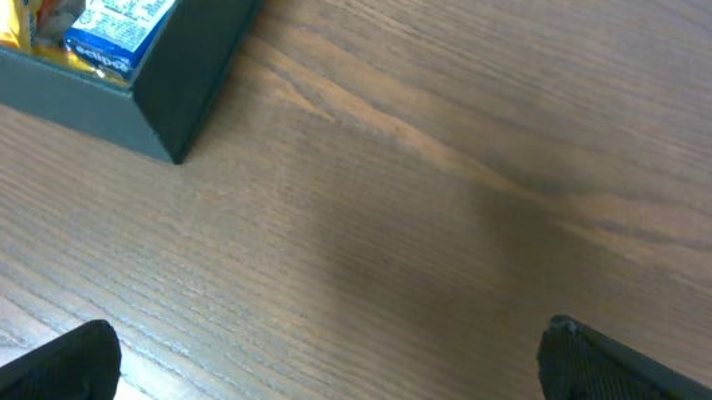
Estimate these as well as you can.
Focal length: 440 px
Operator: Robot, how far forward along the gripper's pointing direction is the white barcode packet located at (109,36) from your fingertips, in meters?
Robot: 0.128
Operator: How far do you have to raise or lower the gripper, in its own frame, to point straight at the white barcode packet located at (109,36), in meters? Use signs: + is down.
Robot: -0.054
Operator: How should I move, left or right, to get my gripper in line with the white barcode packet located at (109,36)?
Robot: left
